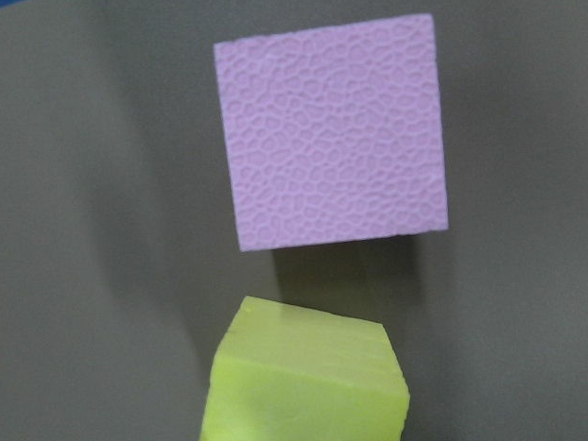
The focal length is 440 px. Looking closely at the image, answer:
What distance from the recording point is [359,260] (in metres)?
0.193

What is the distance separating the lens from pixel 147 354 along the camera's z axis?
0.205 metres

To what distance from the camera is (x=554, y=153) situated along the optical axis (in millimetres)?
182

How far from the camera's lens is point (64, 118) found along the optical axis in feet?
0.623

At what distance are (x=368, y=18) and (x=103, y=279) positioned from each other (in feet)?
0.534

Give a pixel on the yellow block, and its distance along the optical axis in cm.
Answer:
[302,386], 13.5 cm

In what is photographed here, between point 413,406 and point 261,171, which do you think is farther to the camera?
point 413,406

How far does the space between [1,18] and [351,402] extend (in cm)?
20.8

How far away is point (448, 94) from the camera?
18.1 cm

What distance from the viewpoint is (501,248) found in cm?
18.9

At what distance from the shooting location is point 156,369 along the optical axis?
0.206m

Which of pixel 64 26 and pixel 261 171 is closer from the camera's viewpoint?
pixel 261 171

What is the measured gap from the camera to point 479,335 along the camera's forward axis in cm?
19.6

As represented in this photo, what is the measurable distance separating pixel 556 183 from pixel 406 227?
0.322 feet

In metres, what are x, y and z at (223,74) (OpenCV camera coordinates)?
(-0.020, -0.042, 0.124)

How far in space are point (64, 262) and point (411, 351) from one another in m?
0.164

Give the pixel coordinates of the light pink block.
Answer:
[334,131]

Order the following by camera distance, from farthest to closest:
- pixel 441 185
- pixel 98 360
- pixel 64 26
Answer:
pixel 98 360 > pixel 64 26 > pixel 441 185

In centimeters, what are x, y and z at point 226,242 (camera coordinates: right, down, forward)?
(-3.0, 1.0, 19.5)
